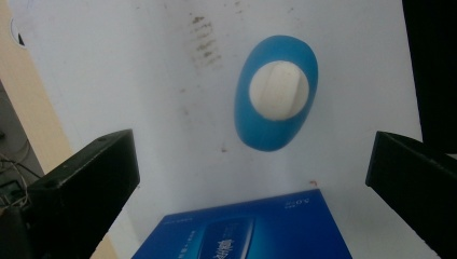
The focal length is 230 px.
(1) Set the gripper width for the white cap at pixel column 279, row 84: how wide is it?
Solution: To grasp the white cap at pixel column 279, row 84, the gripper must open about 0.032 metres.
